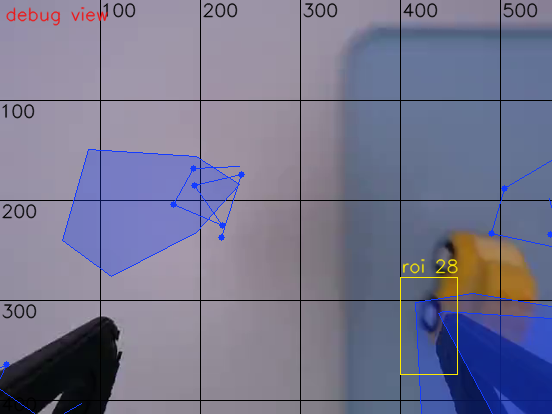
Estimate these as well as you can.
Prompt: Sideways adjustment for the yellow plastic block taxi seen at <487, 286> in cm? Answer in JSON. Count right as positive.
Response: {"right_cm": 15.6}

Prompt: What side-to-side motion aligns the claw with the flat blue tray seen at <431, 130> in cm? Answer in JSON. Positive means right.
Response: {"right_cm": 13.6}

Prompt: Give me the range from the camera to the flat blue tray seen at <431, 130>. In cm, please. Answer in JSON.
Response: {"value_cm": 29.9}

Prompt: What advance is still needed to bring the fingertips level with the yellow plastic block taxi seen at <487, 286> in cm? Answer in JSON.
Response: {"value_cm": 13.1}

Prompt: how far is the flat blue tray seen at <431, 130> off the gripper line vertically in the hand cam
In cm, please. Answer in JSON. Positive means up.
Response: {"up_cm": 0.7}

